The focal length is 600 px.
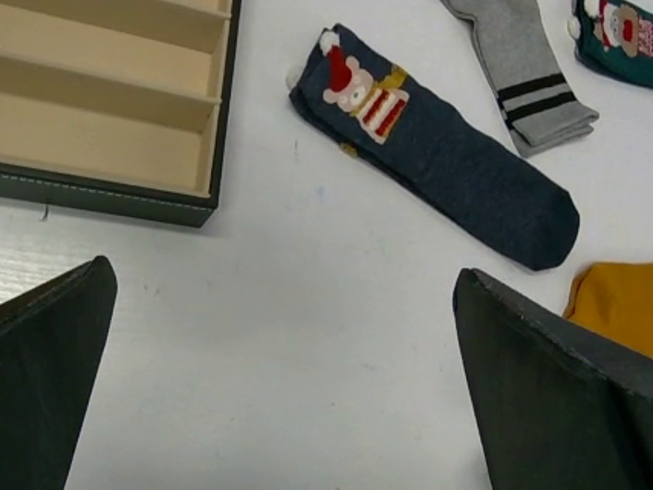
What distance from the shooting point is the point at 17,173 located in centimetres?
29.7

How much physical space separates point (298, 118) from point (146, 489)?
0.826 ft

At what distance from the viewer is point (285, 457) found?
36.8 centimetres

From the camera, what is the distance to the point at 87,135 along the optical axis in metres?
0.356

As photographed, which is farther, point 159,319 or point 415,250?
point 415,250

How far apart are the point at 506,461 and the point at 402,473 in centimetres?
29.9

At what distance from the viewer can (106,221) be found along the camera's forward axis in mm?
353

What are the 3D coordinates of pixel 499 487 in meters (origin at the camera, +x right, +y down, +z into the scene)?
(0.034, 0.047, 0.120)

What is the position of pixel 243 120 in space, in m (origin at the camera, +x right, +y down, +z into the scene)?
(-0.056, -0.085, 0.401)

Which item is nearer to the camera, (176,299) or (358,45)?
(176,299)

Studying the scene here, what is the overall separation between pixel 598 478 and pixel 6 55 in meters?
0.336

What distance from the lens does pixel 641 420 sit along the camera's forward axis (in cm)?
6.9

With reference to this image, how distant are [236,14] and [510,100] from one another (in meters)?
0.242

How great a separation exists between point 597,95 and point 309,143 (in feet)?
0.955

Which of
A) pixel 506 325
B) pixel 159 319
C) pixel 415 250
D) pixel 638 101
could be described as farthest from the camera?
pixel 638 101

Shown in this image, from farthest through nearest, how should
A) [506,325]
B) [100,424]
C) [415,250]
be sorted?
[415,250]
[100,424]
[506,325]

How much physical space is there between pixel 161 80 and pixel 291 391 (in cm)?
21.5

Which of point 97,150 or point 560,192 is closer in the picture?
point 97,150

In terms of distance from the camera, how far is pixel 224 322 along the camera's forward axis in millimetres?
370

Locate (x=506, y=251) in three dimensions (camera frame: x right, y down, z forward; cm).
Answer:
(13.5, 0.5, 45.5)

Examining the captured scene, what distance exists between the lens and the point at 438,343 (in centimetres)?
42.5

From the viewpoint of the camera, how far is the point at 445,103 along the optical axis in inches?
17.90

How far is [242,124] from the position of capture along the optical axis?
0.400m
